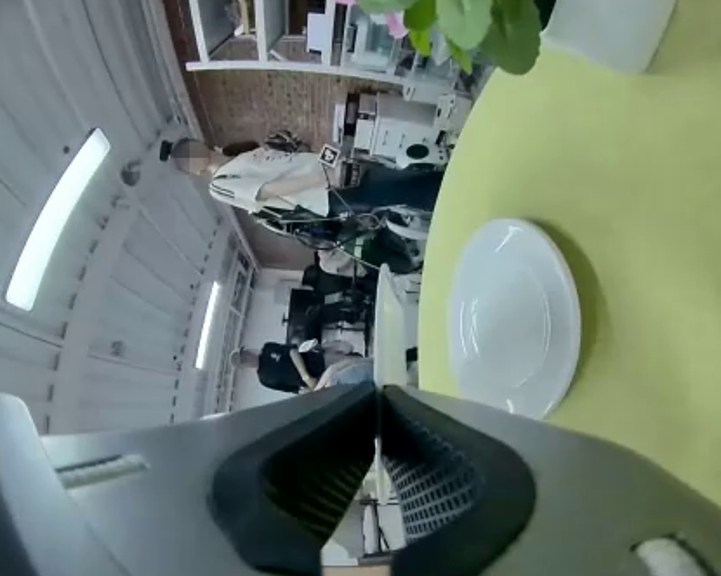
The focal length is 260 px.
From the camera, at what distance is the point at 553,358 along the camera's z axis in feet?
0.39

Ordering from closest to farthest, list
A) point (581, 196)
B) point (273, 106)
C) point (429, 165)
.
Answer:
point (581, 196) → point (429, 165) → point (273, 106)

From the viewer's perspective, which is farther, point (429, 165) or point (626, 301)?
point (429, 165)

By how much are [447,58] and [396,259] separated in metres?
1.18

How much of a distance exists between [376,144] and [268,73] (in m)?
1.18

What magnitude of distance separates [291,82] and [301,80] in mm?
100

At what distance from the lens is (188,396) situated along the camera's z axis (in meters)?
3.12

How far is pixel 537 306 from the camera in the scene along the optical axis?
0.14 m

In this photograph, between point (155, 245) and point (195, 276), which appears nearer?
point (155, 245)

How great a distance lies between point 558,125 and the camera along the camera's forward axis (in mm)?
119

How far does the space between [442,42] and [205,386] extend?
15.858ft

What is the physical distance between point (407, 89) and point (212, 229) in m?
3.49

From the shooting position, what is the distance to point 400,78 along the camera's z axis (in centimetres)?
131.7

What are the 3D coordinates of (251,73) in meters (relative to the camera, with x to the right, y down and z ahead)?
(-1.014, -1.861, 1.809)

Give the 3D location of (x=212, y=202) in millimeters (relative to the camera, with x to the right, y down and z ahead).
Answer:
(-2209, -1226, 3524)

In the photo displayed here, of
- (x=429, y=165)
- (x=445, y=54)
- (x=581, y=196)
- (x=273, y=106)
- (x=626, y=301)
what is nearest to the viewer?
(x=626, y=301)

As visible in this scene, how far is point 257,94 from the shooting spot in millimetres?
2003

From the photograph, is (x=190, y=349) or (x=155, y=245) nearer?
(x=155, y=245)

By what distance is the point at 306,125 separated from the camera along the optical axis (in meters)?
2.33

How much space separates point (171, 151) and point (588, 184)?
1.41 metres

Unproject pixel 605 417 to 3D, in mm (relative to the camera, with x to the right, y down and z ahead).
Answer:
(114, 66, 90)

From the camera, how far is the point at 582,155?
0.10 metres

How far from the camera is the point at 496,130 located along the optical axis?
190 mm
